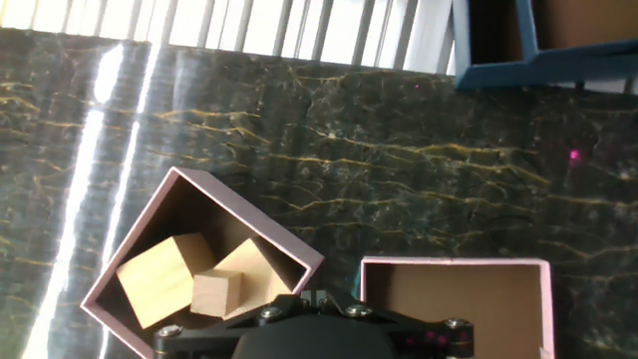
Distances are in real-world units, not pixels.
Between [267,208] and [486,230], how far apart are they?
0.678 ft

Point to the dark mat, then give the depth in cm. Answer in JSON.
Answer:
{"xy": [399, 179], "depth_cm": 42.4}

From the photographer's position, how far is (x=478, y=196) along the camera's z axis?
0.41 meters

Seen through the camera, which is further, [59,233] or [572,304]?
[59,233]

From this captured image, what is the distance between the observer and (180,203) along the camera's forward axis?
0.44 m

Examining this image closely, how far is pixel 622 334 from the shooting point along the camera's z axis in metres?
0.39

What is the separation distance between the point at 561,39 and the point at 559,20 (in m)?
0.02

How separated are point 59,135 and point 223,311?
0.28 metres

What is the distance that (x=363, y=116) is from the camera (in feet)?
1.42

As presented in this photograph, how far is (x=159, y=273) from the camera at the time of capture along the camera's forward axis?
39.0 cm

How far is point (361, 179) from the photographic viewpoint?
42.9 cm

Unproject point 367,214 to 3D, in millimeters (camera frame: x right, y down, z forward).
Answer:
(43, 38, 427)

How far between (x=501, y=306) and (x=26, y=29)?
56.4cm

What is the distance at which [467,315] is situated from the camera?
0.41 metres

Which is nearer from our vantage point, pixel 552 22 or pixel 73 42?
pixel 552 22

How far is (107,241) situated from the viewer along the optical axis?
466 mm

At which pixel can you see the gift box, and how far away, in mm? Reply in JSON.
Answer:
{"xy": [544, 268], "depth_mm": 380}

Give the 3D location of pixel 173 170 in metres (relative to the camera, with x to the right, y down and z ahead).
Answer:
(-0.125, -0.004, 0.380)

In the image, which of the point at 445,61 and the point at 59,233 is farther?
the point at 59,233

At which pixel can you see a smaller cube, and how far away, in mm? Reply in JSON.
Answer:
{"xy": [216, 293], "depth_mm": 351}

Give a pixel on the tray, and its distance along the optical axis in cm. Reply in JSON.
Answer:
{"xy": [454, 309], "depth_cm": 40.7}
